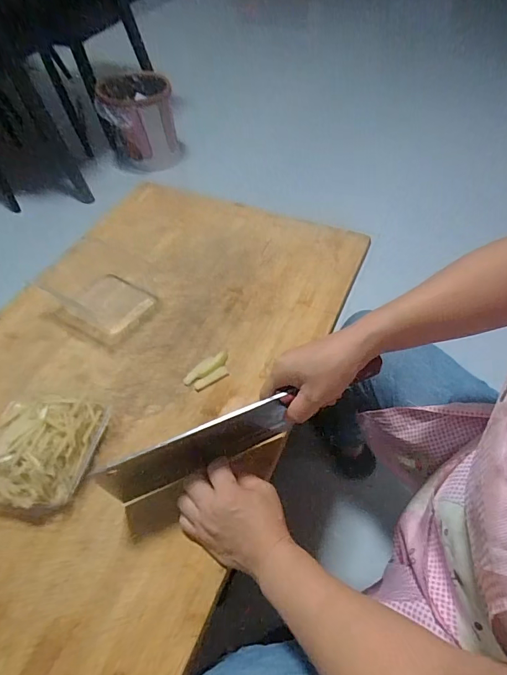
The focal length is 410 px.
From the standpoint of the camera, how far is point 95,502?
459 mm

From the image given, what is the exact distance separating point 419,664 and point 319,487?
65.9 centimetres

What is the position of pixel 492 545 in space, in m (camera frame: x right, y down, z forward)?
(0.137, 0.119, 0.202)

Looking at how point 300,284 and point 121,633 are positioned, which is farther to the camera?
point 300,284

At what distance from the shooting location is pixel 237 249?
2.347 ft

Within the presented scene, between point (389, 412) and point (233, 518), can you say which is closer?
point (233, 518)

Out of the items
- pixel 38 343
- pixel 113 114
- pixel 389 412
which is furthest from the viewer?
pixel 113 114

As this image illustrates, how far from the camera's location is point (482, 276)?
34.4 centimetres

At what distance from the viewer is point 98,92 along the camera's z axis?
155.9 cm

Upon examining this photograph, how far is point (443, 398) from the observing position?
504mm

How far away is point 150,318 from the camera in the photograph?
24.31 inches

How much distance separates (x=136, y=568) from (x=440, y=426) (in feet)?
1.269

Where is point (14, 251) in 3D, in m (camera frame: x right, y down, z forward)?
(-0.860, -0.312, 1.761)

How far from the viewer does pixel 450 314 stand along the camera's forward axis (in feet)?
1.160

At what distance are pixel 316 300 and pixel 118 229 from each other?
0.366 metres

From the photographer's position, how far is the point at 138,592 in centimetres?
40.4

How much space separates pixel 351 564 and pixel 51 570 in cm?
58.7

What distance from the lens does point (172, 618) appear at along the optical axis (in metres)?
0.384

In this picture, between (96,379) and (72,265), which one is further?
(72,265)

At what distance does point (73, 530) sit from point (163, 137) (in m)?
1.688

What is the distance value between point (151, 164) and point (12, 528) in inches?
65.68

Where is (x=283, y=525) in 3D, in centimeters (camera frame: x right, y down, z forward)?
(3.3, 18.6, 38.9)

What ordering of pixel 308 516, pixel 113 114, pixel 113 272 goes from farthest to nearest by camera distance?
pixel 113 114, pixel 308 516, pixel 113 272
